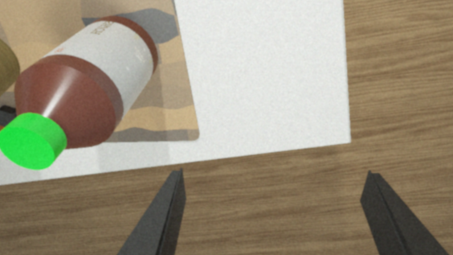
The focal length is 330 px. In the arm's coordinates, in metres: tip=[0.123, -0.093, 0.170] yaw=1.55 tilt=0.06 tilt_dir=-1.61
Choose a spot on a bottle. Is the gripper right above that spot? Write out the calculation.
Bottle: pixel (78, 92)
Where the gripper would land: (274, 20)
Gap right in the picture ≈ -0.115 m
Gap up in the picture ≈ -0.013 m
Picture right, in the arm's axes = (cos(yaw), sin(yaw)) = (cos(1.55), sin(1.55)) = (0.021, 1.000)
Picture up, in the arm's axes = (-sin(yaw), cos(yaw)) = (-1.000, 0.021)
Move = gap right × picture right + gap up × picture up = -0.115 × (0.021, 1.000) + (-0.013) × (-1.000, 0.021) = (0.011, -0.115) m
Goal = tip + move = (0.123, -0.093) + (0.011, -0.115) = (0.134, -0.208) m
Length of the move = √(0.011² + (-0.115)²) = 0.116 m
Lined up (within 0.02 m)? 0.116 ≥ 0.02, so no
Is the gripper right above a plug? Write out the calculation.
Plug: pixel (5, 116)
Where the gripper would land: (274, 20)
Gap right in the picture ≈ -0.257 m
Gap up in the picture ≈ -0.097 m
Picture right, in the arm's axes = (cos(yaw), sin(yaw)) = (cos(1.55), sin(1.55)) = (0.021, 1.000)
Picture up, in the arm's axes = (-sin(yaw), cos(yaw)) = (-1.000, 0.021)
Move = gap right × picture right + gap up × picture up = -0.257 × (0.021, 1.000) + (-0.097) × (-1.000, 0.021) = (0.092, -0.259) m
Goal = tip + move = (0.123, -0.093) + (0.092, -0.259) = (0.215, -0.352) m
Length of the move = √(0.092² + (-0.259)²) = 0.275 m
Lined up (within 0.02 m)? 0.275 ≥ 0.02, so no
